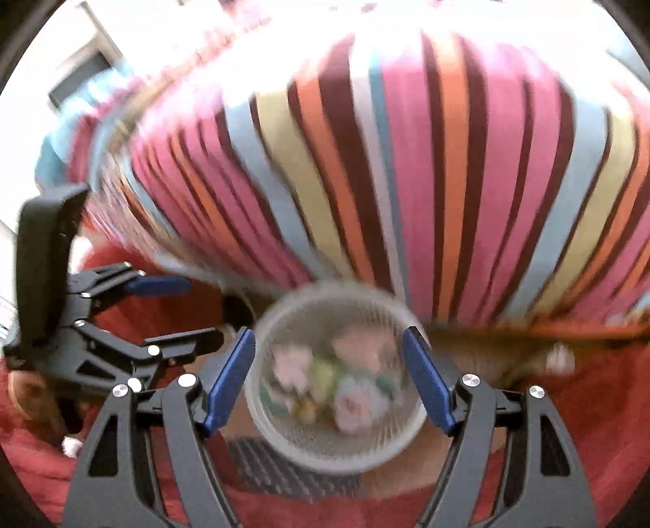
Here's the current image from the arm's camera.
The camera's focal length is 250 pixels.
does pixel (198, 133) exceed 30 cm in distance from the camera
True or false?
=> False.
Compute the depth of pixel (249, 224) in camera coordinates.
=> 28.4 cm.
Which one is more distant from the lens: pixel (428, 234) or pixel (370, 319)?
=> Pixel (370, 319).
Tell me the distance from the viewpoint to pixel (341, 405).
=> 33.8 cm.
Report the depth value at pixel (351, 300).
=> 33.4 cm.
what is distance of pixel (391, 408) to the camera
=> 32.5 cm.
